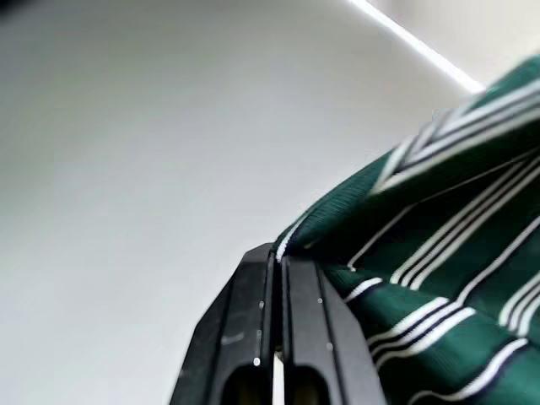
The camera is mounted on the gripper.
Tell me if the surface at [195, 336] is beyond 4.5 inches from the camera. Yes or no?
no
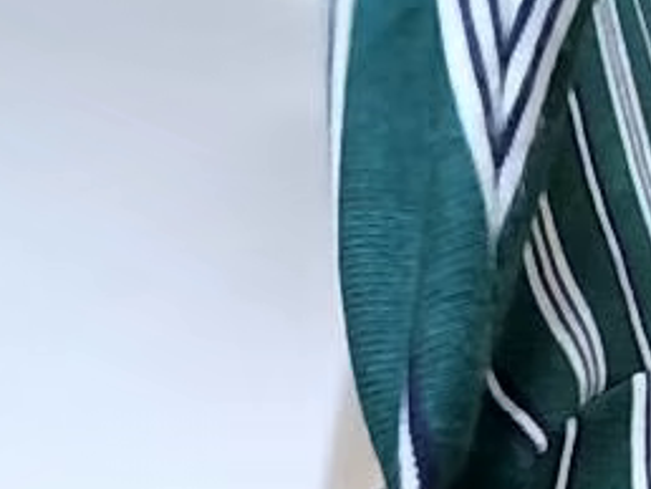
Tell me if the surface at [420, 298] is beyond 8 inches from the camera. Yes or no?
no
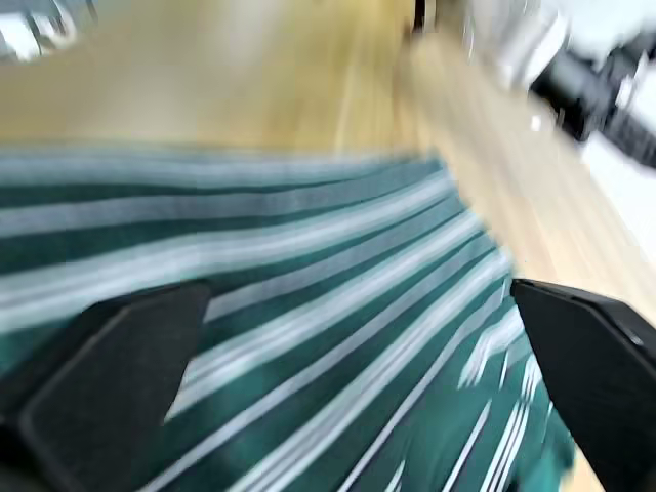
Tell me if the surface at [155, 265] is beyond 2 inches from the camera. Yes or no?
yes
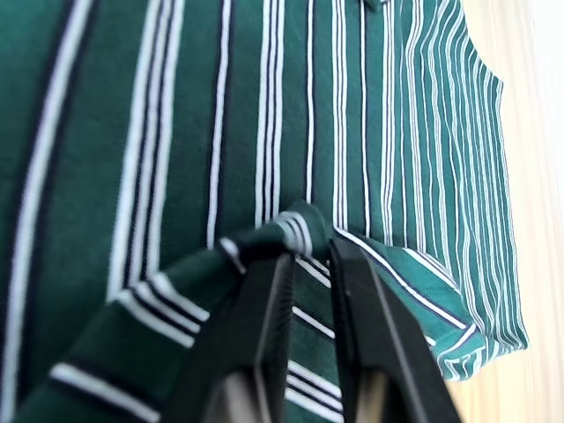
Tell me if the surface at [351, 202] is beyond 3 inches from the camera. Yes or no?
yes
